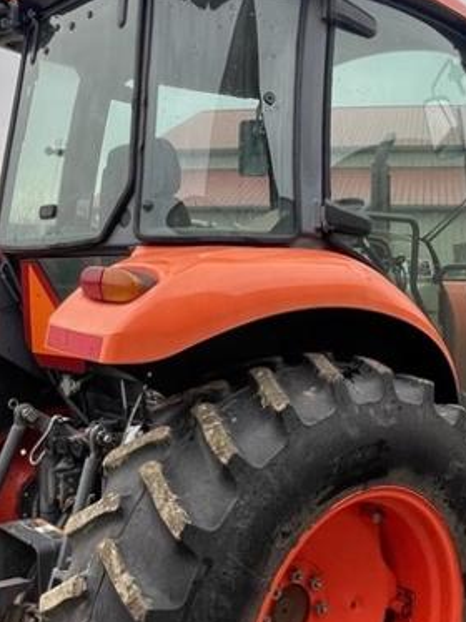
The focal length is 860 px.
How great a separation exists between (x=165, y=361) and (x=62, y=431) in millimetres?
776

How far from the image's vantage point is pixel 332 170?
238 cm

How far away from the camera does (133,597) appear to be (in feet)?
5.43

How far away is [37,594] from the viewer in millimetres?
2269

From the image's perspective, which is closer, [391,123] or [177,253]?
[177,253]

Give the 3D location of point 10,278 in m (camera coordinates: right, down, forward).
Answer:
(-0.73, -0.11, 2.87)

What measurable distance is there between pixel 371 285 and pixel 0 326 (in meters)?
1.37

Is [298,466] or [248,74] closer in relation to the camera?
[298,466]

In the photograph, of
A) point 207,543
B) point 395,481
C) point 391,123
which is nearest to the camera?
point 207,543

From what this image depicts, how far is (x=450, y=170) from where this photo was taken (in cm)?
299

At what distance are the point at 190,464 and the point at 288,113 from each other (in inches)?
39.7

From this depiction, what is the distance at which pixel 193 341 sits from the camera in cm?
182

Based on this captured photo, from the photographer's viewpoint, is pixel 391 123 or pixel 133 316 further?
pixel 391 123

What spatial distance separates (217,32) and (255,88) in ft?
0.57

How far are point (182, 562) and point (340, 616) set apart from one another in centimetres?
79

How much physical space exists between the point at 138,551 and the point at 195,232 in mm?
827

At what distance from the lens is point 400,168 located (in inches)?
110

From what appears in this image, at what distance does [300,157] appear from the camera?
229cm

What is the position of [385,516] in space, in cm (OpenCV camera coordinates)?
(40, 54, 225)

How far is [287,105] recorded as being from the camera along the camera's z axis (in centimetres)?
230

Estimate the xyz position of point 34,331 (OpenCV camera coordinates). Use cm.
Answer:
(-64, 7, 281)

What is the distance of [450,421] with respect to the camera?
2213 mm

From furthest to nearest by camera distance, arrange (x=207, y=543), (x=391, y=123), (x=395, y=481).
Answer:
(x=391, y=123), (x=395, y=481), (x=207, y=543)
